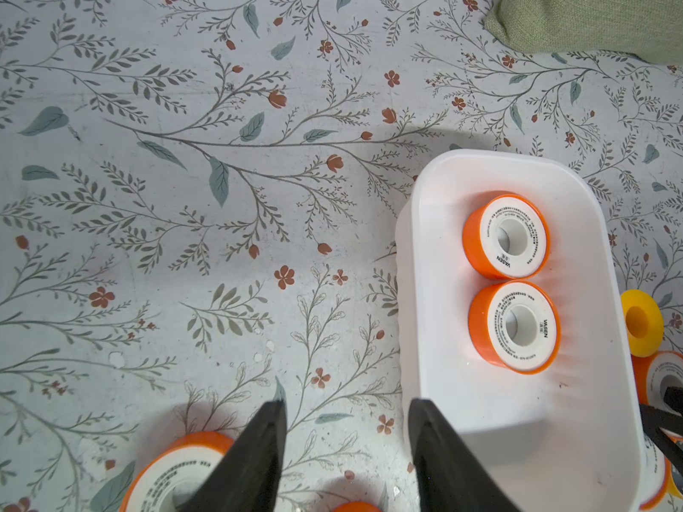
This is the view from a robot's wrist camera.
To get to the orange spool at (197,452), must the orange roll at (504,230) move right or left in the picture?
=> left
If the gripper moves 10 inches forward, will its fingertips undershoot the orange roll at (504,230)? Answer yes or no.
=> No.
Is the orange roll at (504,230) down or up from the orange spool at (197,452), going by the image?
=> up
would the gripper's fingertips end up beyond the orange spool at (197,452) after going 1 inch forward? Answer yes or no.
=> No.
